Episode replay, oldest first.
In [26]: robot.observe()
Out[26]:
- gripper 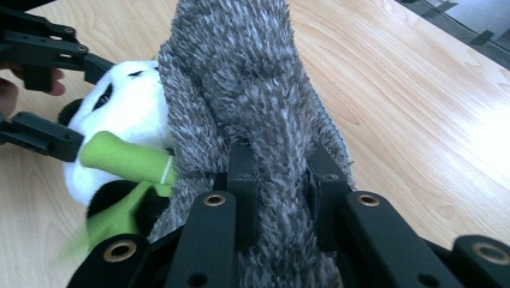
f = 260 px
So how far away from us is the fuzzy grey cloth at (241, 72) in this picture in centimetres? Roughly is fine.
9
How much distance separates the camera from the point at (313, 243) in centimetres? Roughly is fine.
8
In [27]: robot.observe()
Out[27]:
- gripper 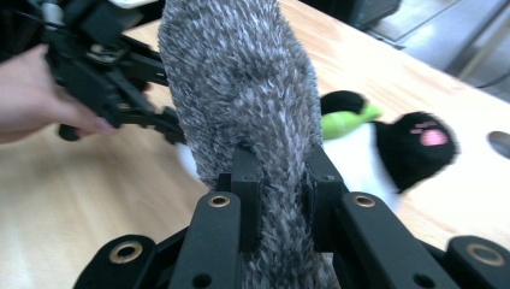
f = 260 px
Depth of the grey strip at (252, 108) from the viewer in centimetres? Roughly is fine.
9
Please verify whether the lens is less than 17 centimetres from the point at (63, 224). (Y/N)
N
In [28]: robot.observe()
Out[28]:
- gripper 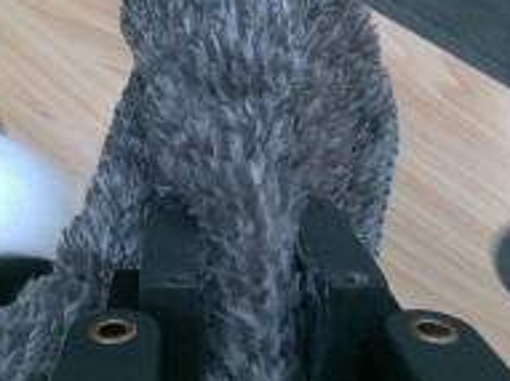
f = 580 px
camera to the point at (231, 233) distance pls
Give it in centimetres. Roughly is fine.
9
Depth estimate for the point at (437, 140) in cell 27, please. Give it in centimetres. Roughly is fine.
17
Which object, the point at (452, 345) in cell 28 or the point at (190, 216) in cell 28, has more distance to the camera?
point at (190, 216) in cell 28
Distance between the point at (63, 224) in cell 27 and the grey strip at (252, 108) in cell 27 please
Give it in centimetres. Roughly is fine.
27
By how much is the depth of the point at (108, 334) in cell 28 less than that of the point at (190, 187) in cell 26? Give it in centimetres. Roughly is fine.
3
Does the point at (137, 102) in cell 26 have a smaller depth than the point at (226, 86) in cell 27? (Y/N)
N
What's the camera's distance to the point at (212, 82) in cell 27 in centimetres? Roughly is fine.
9
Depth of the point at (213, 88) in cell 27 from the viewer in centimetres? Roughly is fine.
9
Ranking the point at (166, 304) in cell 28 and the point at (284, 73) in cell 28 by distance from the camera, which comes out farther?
point at (284, 73) in cell 28
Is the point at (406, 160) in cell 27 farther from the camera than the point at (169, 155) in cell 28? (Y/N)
Y
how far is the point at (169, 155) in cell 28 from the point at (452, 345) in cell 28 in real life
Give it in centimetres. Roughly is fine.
5
